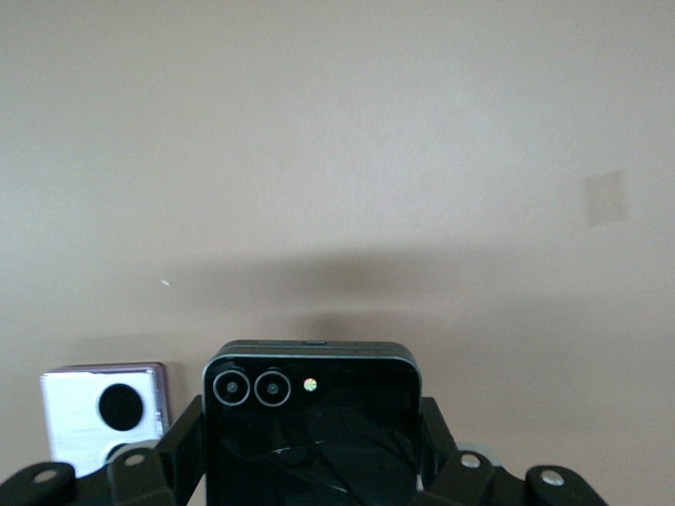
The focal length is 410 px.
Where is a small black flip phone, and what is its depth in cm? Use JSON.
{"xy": [311, 423], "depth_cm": 13.1}
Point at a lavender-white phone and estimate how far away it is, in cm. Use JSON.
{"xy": [107, 414], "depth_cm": 26.1}
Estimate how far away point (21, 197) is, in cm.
26.5
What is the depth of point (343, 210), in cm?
25.3
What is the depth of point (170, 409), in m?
0.27
